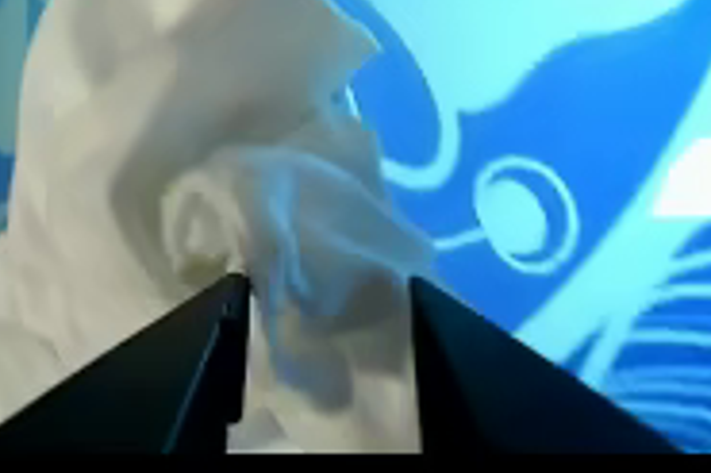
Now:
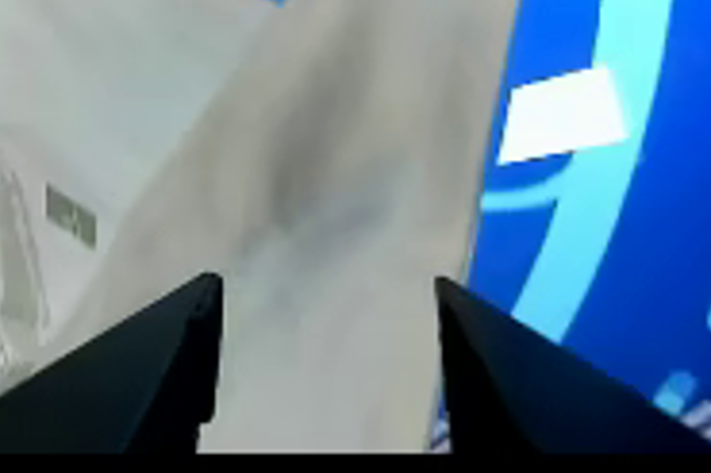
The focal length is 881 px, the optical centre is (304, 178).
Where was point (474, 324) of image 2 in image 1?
on the gripper
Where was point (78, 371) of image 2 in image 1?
on the gripper
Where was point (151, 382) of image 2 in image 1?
on the gripper
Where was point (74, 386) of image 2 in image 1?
on the gripper
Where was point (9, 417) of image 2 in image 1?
on the gripper
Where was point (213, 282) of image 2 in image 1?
on the gripper
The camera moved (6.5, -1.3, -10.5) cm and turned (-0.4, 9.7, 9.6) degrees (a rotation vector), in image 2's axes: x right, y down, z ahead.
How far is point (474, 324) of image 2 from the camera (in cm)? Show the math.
Match in image 1: it moves with the camera, so can't triangulate
Depth by eye: about 13.7 cm
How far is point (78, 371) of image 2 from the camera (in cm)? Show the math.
Match in image 1: it moves with the camera, so can't triangulate
Depth by eye: about 12.3 cm
